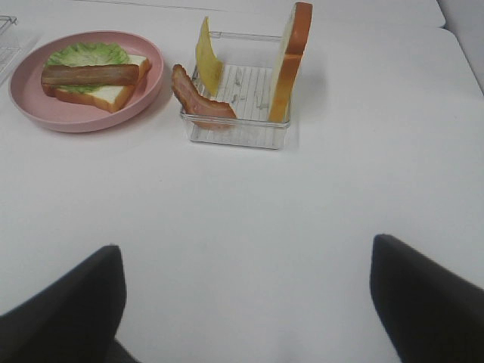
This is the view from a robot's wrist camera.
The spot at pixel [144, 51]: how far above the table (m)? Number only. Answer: 0.019
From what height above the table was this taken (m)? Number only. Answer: 0.350
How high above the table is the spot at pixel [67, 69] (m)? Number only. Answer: 0.032
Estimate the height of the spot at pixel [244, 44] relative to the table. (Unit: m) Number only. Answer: 0.035
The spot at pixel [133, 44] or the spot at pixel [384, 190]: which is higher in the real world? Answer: spot at pixel [133, 44]
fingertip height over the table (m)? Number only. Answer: 0.238
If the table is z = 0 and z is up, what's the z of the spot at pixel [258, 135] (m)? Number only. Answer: 0.023
